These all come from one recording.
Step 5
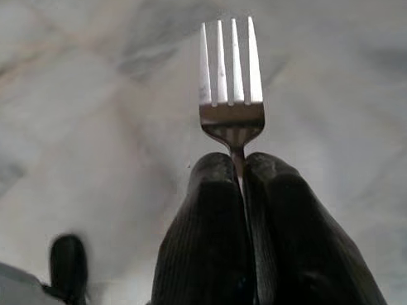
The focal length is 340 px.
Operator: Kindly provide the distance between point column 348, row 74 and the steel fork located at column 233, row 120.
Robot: 764 mm
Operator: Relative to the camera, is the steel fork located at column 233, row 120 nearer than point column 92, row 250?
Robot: yes
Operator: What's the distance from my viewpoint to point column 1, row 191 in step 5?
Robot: 741 mm
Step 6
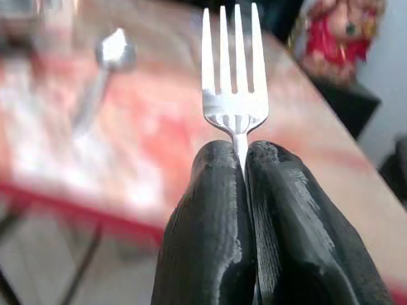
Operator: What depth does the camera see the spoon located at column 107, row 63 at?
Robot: 329 mm
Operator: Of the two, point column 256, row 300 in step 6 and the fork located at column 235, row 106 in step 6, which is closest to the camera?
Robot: point column 256, row 300 in step 6
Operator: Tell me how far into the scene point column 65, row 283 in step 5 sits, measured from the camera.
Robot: 578 mm
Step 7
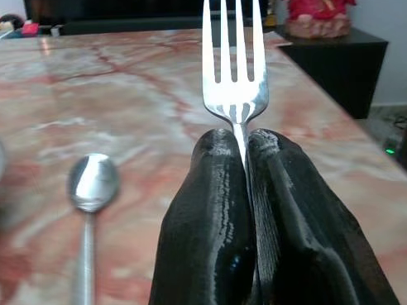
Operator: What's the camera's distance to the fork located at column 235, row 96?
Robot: 123 mm
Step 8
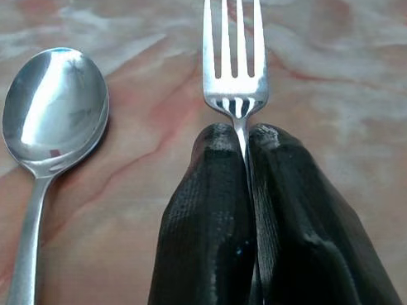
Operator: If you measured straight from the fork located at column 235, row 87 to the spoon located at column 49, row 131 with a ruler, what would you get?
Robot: 82 mm
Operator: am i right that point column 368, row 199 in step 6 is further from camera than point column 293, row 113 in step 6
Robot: no
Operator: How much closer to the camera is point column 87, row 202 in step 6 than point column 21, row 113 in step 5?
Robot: 604 mm
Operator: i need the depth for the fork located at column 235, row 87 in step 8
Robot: 142 mm
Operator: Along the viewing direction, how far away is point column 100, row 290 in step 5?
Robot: 630 mm
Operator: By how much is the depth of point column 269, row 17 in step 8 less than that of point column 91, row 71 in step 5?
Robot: 552 mm
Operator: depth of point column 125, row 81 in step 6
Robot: 317 mm
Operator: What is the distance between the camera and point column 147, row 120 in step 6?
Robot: 263 mm
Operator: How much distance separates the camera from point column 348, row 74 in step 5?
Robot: 783 mm
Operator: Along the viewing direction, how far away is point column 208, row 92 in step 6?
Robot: 127 mm
